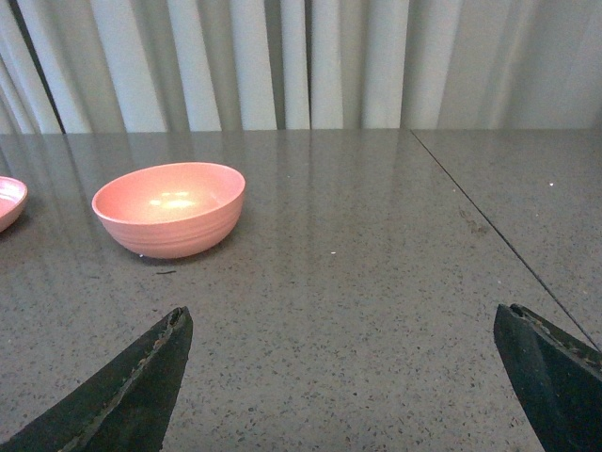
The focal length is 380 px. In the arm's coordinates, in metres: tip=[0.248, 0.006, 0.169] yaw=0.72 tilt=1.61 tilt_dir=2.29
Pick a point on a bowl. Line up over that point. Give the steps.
Bowl: pixel (172, 211)
Spot straight below the gripper: below the image
Error right in the image ≈ -0.151 m
Error up in the image ≈ 0.286 m
Image right, in the arm's axes = (cos(yaw), sin(yaw)) = (cos(0.72), sin(0.72)) = (0.752, 0.659)
Image up, in the arm's axes = (-sin(yaw), cos(yaw)) = (-0.659, 0.752)
Move = error right · image right + error up · image up = -0.151 · (0.752, 0.659) + 0.286 · (-0.659, 0.752) = (-0.302, 0.116) m
New position = tip + move = (0.248, 0.006) + (-0.302, 0.116) = (-0.054, 0.122) m
Distance to move = √((-0.302)² + 0.116²) = 0.324 m
Lined up before the move (within 0.02 m)? 0.324 ≥ 0.02, so no
